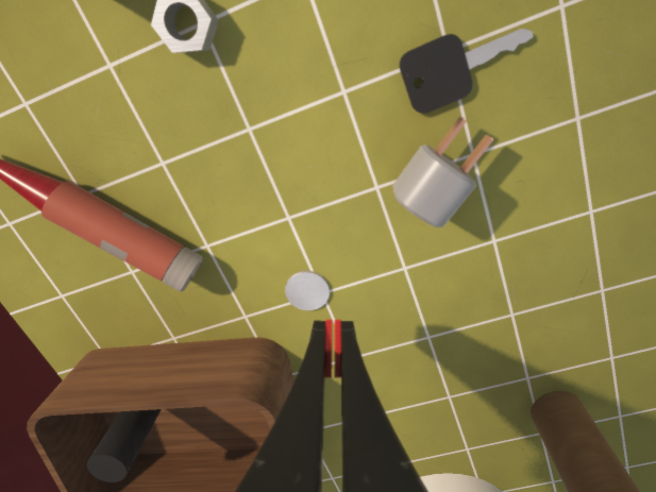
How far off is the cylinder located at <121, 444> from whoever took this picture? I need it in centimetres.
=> 19.2cm
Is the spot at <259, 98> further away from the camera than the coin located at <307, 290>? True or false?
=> false
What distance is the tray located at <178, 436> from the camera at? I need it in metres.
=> 0.250m
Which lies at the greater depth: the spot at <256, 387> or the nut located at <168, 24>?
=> the spot at <256, 387>
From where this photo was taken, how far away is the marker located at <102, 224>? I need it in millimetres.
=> 179mm
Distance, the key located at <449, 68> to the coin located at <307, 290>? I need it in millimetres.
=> 114mm
